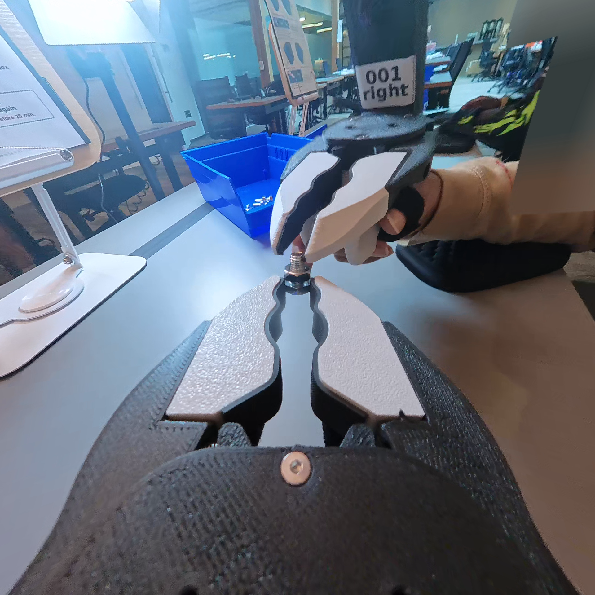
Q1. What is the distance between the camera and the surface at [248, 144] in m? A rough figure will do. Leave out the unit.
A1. 0.60

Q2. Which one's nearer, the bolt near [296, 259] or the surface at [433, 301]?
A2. bolt near [296, 259]

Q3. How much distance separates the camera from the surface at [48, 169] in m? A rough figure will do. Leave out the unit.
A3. 0.29

